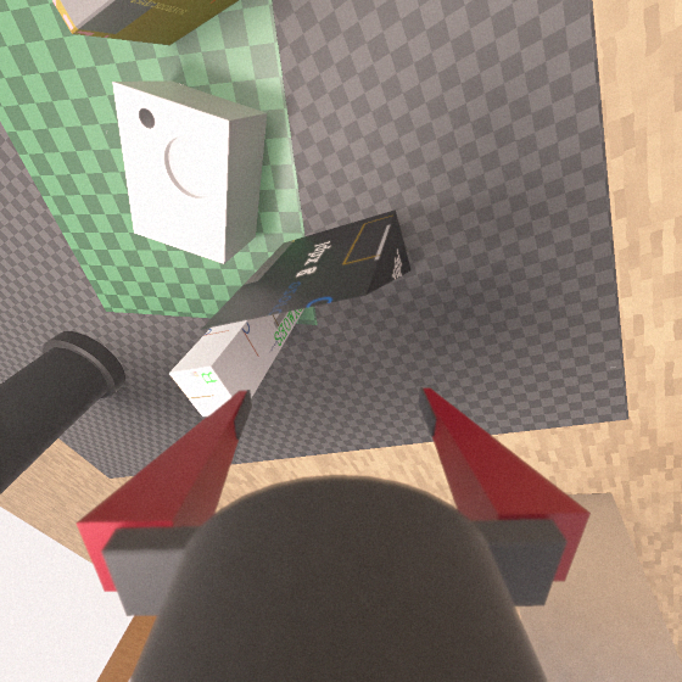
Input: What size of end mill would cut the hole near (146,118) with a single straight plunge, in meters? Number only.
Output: 0.01
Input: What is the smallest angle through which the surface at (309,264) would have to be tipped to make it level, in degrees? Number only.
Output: 90
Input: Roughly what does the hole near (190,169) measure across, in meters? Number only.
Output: 0.03
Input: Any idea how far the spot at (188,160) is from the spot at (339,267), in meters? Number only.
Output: 0.11
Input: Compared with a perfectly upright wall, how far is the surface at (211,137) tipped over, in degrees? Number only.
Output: 90
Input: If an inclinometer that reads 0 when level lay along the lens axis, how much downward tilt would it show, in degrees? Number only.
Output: 51
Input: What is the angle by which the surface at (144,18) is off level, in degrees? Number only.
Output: 90
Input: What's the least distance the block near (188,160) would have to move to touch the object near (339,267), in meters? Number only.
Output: 0.02
